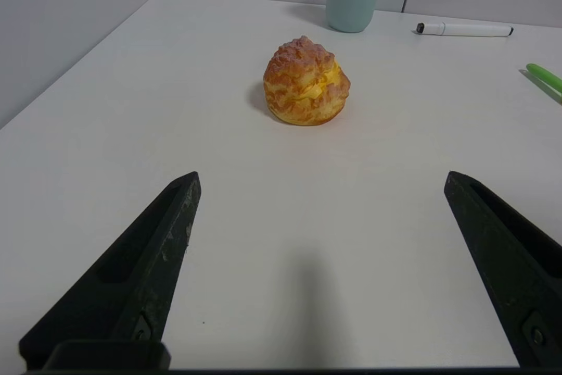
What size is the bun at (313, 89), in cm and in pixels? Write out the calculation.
Physical size ≈ 7.6 cm
Edge pixels: (268, 64), (344, 106)
Size in pixels = √((344 - 268)² + (106 - 64)²) = 87 px
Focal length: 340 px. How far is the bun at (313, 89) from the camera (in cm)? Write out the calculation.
Distance = focal length × physical size / size in pixels = 340 × 7.6 / 87 = 29.7 cm
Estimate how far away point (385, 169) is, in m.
0.27
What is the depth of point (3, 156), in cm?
25.3
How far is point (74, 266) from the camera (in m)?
0.19
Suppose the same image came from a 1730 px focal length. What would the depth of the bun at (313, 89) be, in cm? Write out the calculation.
Distance = focal length × physical size / size in pixels = 1730 × 7.6 / 87 = 151.1 cm
